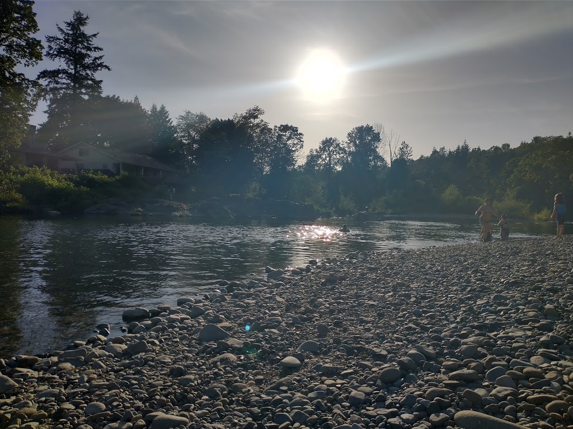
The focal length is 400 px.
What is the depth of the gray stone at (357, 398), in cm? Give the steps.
Edges: (348, 398), (365, 398)
True size ≈ 23.5 cm
Size in pixels = 365 - 348 = 17 px
Depth = focal length × true size / size in pixels = 400 × 23.5 / 17 = 552.9 cm
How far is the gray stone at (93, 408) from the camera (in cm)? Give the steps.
Edges: (84, 412), (105, 406)
True size ≈ 30.1 cm
Size in pixels = √((105 - 84)² + (412 - 406)²) = 22 px
Depth = focal length × true size / size in pixels = 400 × 30.1 / 22 = 547.3 cm
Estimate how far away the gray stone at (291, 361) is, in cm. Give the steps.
Edges: (280, 362), (301, 362)
True size ≈ 35.4 cm
Size in pixels = 301 - 280 = 21 px
Depth = focal length × true size / size in pixels = 400 × 35.4 / 21 = 674.3 cm
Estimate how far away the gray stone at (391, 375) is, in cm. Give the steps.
Edges: (379, 375), (400, 375)
True size ≈ 32.4 cm
Size in pixels = 400 - 379 = 21 px
Depth = focal length × true size / size in pixels = 400 × 32.4 / 21 = 617.1 cm
